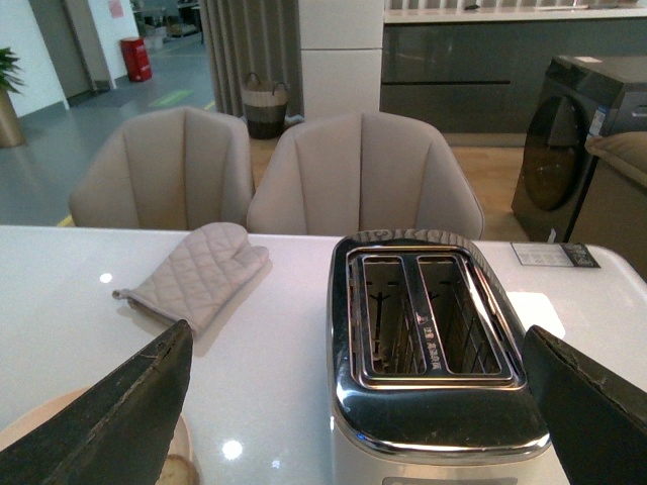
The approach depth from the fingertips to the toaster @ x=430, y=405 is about 9.7 centimeters.
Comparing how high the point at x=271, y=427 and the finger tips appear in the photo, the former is lower.
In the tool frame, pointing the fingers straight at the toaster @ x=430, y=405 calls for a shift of 6.1 centimeters to the right and 14.9 centimeters down.
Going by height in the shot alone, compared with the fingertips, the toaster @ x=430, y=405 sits lower.
